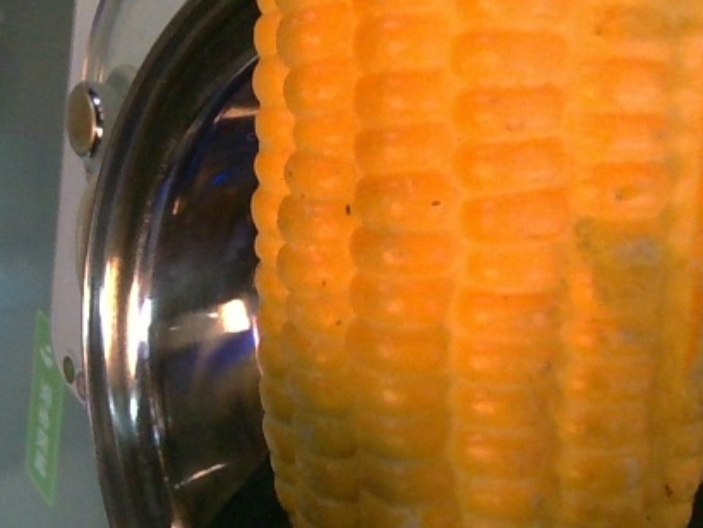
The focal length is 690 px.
[request] Is point (227, 31) in excess of 9 cm from the lens?
A: Yes
B: No
[reply] A: Yes
[request] Is point (300, 381) in excess of 4 cm from the lens?
A: Yes
B: No
[reply] A: Yes
[request] Is point (702, 282) in excess of 3 cm from the lens?
A: Yes
B: No
[reply] A: Yes
[request] Is point (124, 148) in excess of 40 cm from the lens?
A: Yes
B: No
[reply] B: No
[request] Is point (192, 131) in excess of 40 cm from the lens?
A: Yes
B: No
[reply] B: No
